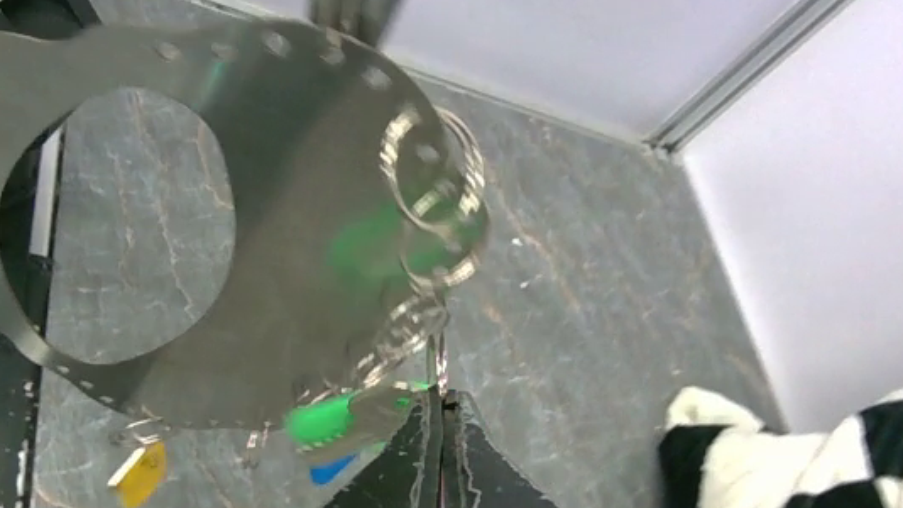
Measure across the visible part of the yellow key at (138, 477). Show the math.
Actual size ≈ 3.5 cm
Edges: (120, 498), (164, 450)
Apparent size = sqrt((164 - 120)^2 + (498 - 450)^2) = 65 px
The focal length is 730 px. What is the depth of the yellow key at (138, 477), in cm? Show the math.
Depth = focal length * actual size / apparent size = 730 * 3.5 / 65 = 39.3 cm
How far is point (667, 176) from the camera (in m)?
0.903
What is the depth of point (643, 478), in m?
0.624
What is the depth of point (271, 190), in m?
0.146
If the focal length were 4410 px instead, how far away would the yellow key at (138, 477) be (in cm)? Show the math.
Depth = focal length * actual size / apparent size = 4410 * 3.5 / 65 = 237.5 cm
